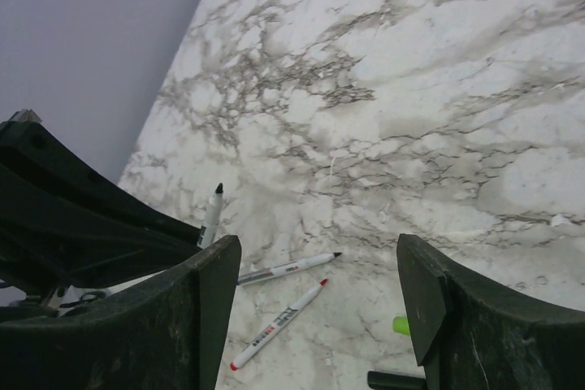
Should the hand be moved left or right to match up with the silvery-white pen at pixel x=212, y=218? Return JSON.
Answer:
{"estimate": "left"}
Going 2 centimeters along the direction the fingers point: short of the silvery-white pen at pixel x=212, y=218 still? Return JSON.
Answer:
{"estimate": true}
